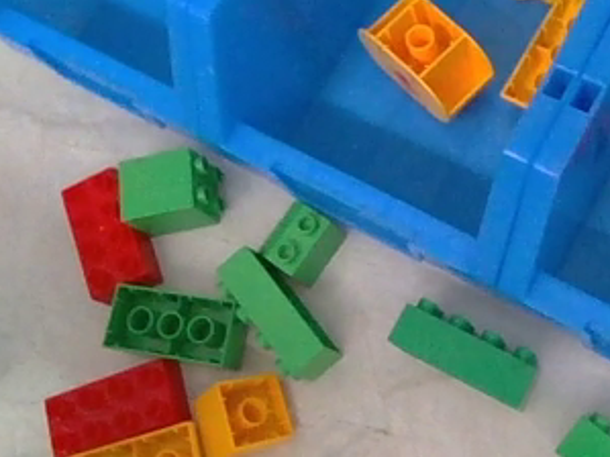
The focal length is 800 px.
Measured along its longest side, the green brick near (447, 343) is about 6.3 centimetres.
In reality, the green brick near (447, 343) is 2.1 centimetres wide.
